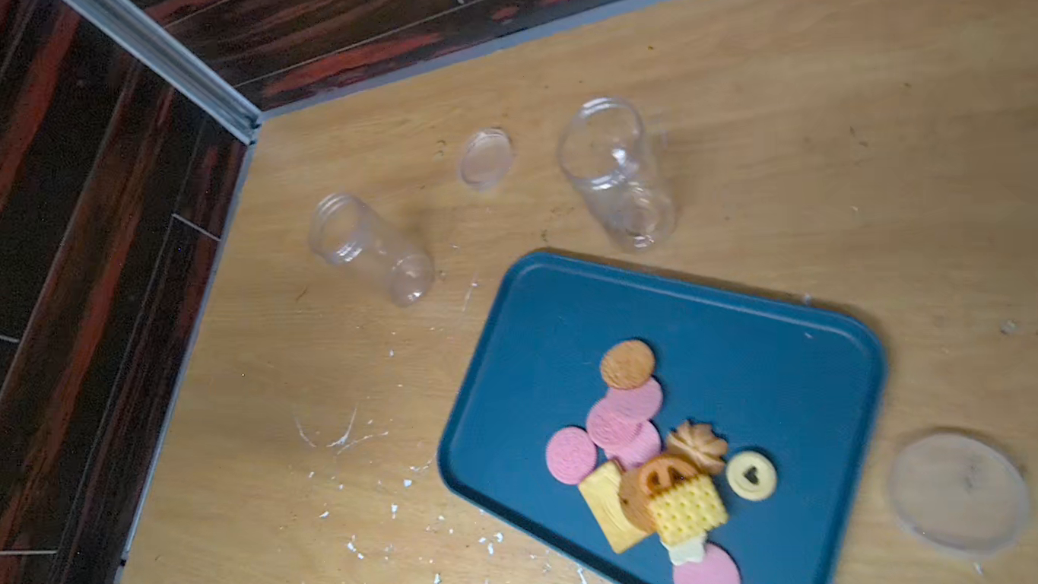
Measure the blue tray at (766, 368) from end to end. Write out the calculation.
True span ~ 30.8 cm
Edge pixels: (458, 394), (853, 497)
Apparent span = sqrt((853 - 458)**2 + (497 - 394)**2) = 408 px
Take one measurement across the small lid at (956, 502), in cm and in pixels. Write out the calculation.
True span ~ 6.3 cm
Edge pixels: (939, 546), (981, 442)
Apparent span = sqrt((981 - 939)**2 + (546 - 442)**2) = 112 px
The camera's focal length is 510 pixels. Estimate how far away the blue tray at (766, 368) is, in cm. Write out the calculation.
Depth = focal length * true span / apparent span = 510 * 30.8 / 408 = 38.5 cm
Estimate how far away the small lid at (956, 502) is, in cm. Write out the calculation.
Depth = focal length * true span / apparent span = 510 * 6.3 / 112 = 28.7 cm
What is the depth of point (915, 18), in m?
0.40
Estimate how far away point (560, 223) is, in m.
0.49
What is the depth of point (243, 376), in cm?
64.7
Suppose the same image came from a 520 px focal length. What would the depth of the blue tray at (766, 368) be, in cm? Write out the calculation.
Depth = focal length * true span / apparent span = 520 * 30.8 / 408 = 39.3 cm
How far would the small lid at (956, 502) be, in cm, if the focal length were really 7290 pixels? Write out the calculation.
Depth = focal length * true span / apparent span = 7290 * 6.3 / 112 = 410.1 cm
